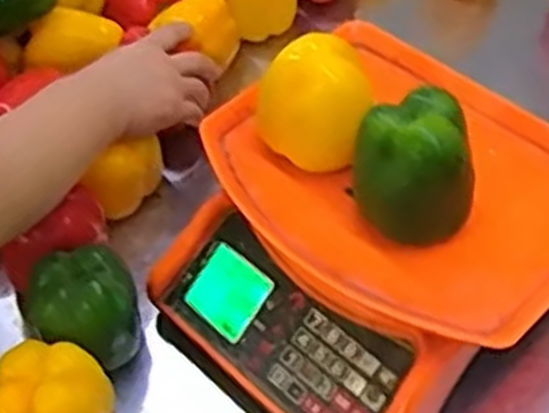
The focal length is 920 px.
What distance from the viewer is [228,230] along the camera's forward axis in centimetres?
70.7

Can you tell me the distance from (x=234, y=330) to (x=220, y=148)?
0.138 m

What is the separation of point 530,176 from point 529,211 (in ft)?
0.103

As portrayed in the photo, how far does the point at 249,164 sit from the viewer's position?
69.1 cm

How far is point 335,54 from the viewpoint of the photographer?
0.639m

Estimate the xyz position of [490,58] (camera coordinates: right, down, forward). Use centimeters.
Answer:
(23.4, -16.0, 98.8)

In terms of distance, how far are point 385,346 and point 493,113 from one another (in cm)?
19.6

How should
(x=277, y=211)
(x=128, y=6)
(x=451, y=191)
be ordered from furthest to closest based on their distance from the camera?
(x=128, y=6)
(x=277, y=211)
(x=451, y=191)

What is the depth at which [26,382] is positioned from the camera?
0.643m

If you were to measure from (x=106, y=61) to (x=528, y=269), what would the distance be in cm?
38.3

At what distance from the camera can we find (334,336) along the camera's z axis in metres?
0.657

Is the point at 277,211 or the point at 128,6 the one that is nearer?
the point at 277,211

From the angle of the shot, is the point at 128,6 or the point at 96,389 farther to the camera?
the point at 128,6

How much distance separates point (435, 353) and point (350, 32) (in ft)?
1.009

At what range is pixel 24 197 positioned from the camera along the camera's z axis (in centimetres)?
62.1

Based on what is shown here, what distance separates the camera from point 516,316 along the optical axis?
1.944ft

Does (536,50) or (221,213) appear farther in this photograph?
(536,50)

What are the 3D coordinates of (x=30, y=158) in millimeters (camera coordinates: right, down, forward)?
(-171, -34, 643)

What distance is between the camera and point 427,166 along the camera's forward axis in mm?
578

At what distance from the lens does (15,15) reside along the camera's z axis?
0.851 meters

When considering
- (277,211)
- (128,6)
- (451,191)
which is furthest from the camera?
(128,6)

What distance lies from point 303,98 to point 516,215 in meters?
0.171

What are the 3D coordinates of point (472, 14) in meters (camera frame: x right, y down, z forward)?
(0.229, -0.222, 1.051)
